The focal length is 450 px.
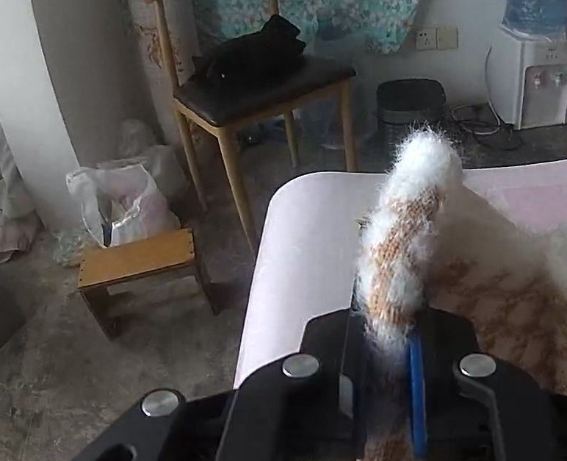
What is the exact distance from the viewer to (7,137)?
1.227m

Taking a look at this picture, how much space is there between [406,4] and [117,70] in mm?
1021

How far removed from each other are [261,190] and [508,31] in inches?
39.69

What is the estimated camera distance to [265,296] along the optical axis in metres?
0.441

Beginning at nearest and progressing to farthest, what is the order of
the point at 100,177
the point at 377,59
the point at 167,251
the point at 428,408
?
1. the point at 428,408
2. the point at 167,251
3. the point at 100,177
4. the point at 377,59

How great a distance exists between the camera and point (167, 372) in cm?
95.5

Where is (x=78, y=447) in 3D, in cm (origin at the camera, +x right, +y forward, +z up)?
(-47.0, 83.4, -47.6)

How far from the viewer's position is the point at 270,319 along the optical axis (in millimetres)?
412

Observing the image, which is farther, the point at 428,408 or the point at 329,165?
the point at 329,165

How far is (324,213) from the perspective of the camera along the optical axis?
1.668ft

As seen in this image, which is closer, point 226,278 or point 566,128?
point 226,278

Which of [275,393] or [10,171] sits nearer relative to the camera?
[275,393]

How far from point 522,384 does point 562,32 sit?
158.4 cm

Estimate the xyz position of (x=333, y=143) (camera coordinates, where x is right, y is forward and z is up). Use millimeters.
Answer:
(169, 1521, 301)

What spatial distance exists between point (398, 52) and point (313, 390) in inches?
63.49

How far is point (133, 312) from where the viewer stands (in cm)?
110.2

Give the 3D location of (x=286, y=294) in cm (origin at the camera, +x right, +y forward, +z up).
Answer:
(0.1, 43.0, -6.1)

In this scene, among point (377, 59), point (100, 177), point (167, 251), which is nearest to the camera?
point (167, 251)

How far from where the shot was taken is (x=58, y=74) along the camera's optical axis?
1125mm

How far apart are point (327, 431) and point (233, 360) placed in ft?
2.991

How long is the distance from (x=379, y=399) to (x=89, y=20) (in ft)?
4.823

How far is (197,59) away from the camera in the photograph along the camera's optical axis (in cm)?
109.1

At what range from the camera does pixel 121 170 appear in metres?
1.256
